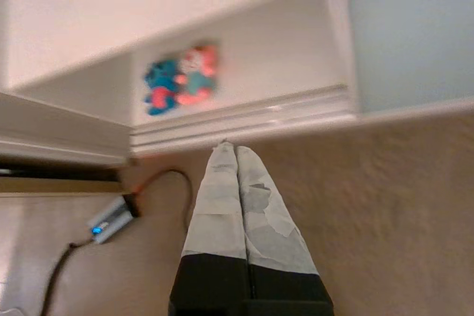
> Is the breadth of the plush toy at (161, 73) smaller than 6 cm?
no
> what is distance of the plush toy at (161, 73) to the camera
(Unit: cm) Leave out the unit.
100
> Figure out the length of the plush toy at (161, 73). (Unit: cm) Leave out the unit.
17
